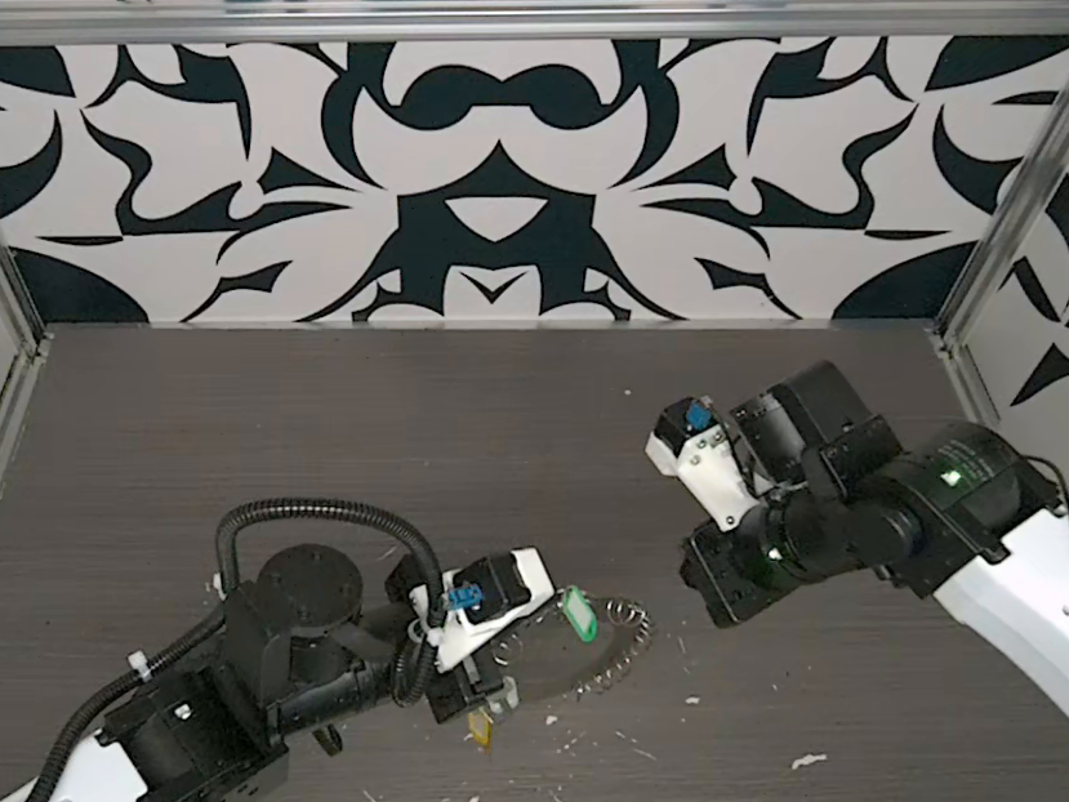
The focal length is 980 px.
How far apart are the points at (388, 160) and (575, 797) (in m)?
0.687
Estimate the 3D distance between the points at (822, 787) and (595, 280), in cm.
63.4
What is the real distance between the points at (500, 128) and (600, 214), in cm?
16.7
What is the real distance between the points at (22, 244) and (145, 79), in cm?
29.2
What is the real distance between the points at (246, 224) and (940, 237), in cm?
82.9
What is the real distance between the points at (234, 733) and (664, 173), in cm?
81.7
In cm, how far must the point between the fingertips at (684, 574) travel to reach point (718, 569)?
10.5
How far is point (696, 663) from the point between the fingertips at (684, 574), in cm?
24.6
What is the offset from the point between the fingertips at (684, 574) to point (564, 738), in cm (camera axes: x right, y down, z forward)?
-7.3, 17.6, 16.1
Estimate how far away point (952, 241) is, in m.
1.184
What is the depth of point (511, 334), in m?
1.252
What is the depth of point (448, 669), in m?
0.591
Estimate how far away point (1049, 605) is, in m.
0.456
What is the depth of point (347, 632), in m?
0.510
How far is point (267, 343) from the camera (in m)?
1.233
